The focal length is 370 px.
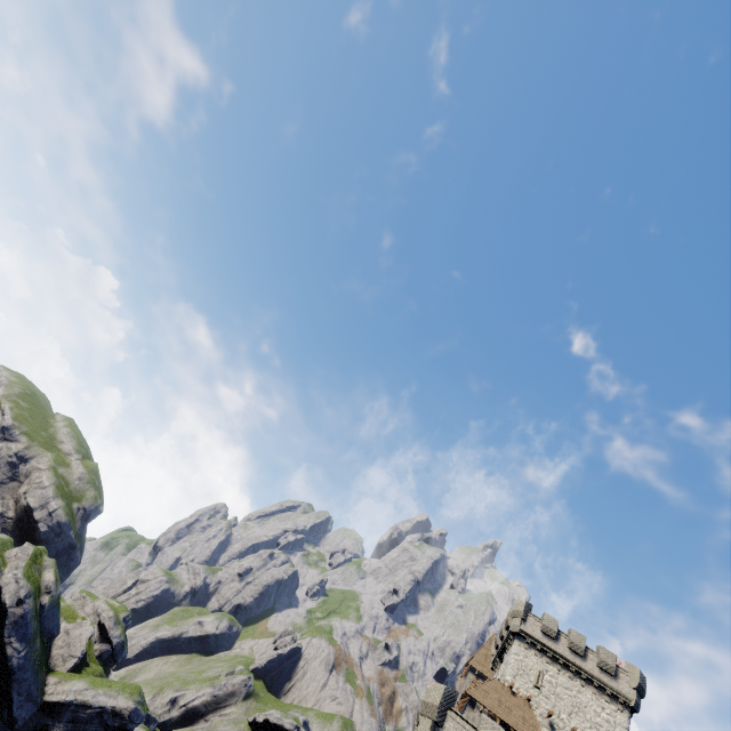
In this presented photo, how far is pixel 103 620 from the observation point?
50.3 m

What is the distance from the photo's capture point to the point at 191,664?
7169 cm

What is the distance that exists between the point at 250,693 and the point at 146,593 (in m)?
31.2

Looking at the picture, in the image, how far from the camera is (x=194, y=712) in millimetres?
57906

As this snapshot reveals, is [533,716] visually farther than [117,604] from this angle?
No

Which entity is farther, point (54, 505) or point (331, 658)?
point (331, 658)

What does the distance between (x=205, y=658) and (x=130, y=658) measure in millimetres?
13590

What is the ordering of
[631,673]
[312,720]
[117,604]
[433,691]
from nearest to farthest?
1. [433,691]
2. [631,673]
3. [117,604]
4. [312,720]

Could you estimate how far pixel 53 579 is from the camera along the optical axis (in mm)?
42781

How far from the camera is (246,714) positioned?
62.0 meters

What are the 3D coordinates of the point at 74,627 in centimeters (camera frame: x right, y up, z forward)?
(-3691, -3328, 4641)

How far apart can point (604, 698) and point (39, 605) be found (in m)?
58.2

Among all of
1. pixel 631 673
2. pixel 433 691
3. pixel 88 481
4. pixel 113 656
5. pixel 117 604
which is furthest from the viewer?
pixel 88 481

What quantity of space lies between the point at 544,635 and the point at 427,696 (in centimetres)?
2010

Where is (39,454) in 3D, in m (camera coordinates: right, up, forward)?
(-57.38, -15.58, 64.31)

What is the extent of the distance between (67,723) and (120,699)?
4720mm

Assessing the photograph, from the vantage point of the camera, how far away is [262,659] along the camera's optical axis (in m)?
72.8

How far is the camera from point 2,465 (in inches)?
2375

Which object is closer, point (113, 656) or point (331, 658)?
point (113, 656)

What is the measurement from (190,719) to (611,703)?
6101cm

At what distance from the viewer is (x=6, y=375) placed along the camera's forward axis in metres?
75.9

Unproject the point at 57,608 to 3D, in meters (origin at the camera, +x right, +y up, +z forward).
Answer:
(-36.03, -28.41, 42.78)

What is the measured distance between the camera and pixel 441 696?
22312 mm
